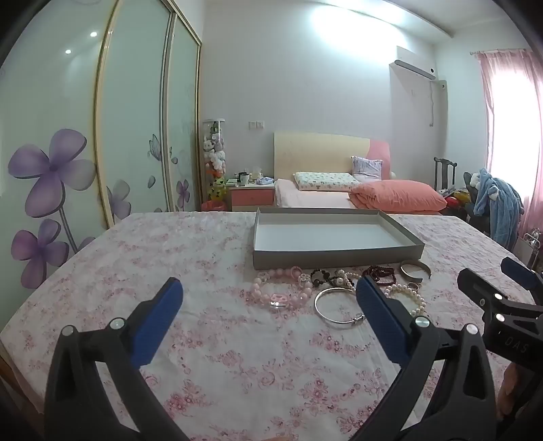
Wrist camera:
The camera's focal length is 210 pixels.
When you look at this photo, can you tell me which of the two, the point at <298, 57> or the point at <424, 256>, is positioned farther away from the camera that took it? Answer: point at <298, 57>
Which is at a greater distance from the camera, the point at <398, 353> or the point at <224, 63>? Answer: point at <224, 63>
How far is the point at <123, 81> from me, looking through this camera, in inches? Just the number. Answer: 29.2
